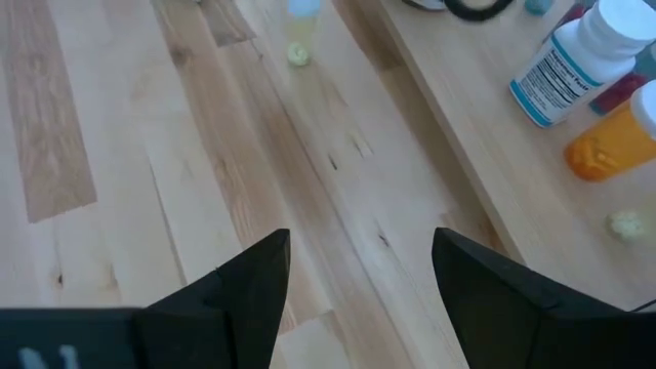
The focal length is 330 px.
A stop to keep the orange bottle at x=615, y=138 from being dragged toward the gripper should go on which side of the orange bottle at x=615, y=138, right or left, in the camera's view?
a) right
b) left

b

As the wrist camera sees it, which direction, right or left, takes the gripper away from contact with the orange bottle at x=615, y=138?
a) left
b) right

a

